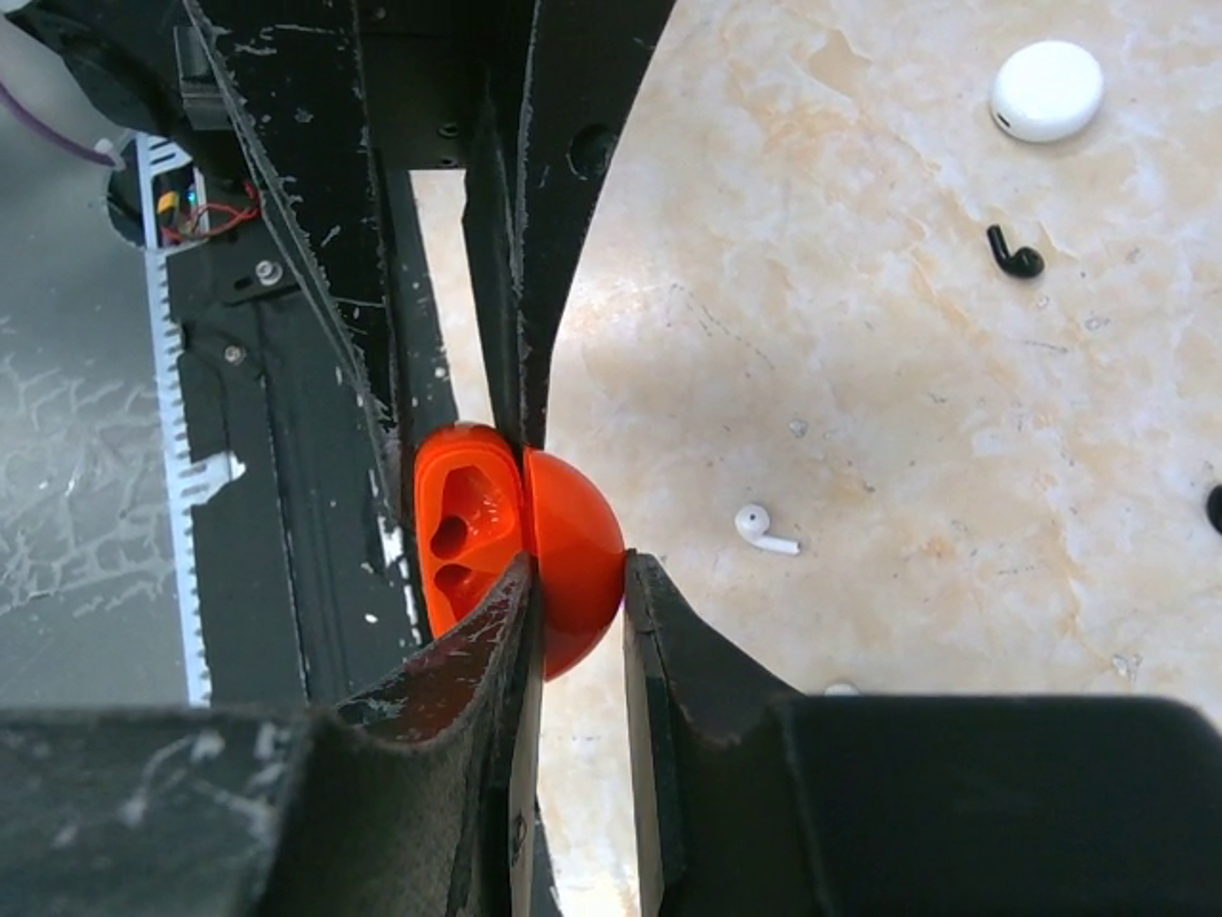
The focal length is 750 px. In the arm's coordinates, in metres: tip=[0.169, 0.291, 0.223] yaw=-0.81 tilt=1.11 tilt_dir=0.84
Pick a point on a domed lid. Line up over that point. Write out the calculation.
Domed lid: pixel (579, 554)
Going straight down, the gripper lands at: (592, 566)
Offset right in the picture ≈ 0.000 m
Offset up in the picture ≈ 0.000 m
Picture right, in the arm's axes = (cos(yaw), sin(yaw)) = (cos(-0.81), sin(-0.81)) = (0.689, -0.724)
Picture up, in the arm's axes = (-sin(yaw), cos(yaw)) = (0.724, 0.689)
Move = offset right × picture right + offset up × picture up = 0.000 × (0.689, -0.724) + 0.000 × (0.724, 0.689) = (0.000, 0.000) m
New position = tip + move = (0.169, 0.291) + (0.000, 0.000) = (0.169, 0.291) m
Distance to move = √(0.000² + 0.000²) = 0.000 m
Already lined up (within 0.02 m)? 0.000 < 0.02, so yes
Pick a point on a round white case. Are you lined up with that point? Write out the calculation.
Round white case: pixel (1047, 90)
Going straight down, the gripper lands at: (592, 566)
Offset right in the picture ≈ 0.189 m
Offset up in the picture ≈ 0.242 m
Picture right, in the arm's axes = (cos(yaw), sin(yaw)) = (cos(-0.81), sin(-0.81)) = (0.689, -0.724)
Picture up, in the arm's axes = (-sin(yaw), cos(yaw)) = (0.724, 0.689)
Move = offset right × picture right + offset up × picture up = 0.189 × (0.689, -0.724) + 0.242 × (0.724, 0.689) = (0.305, 0.030) m
New position = tip + move = (0.169, 0.291) + (0.305, 0.030) = (0.474, 0.321) m
Distance to move = √(0.305² + 0.030²) = 0.306 m
Lined up (within 0.02 m)? 0.306 ≥ 0.02, so no
